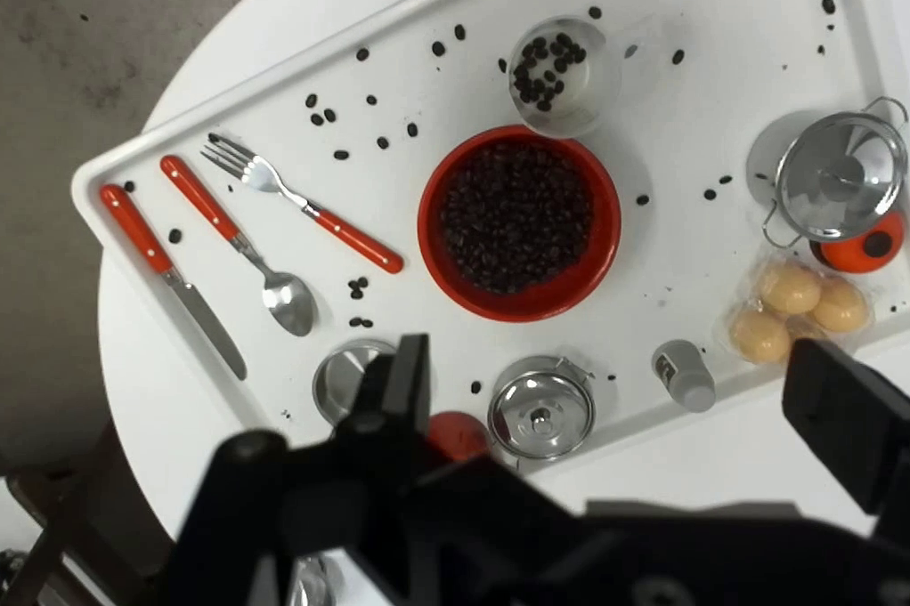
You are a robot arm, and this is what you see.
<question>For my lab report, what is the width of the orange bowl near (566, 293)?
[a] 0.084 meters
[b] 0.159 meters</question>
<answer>b</answer>
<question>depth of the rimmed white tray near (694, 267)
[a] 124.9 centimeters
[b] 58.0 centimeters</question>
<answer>b</answer>
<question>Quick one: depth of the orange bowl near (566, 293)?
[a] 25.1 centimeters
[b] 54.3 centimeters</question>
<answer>b</answer>
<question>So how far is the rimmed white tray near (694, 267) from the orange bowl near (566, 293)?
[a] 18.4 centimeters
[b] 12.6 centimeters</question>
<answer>b</answer>
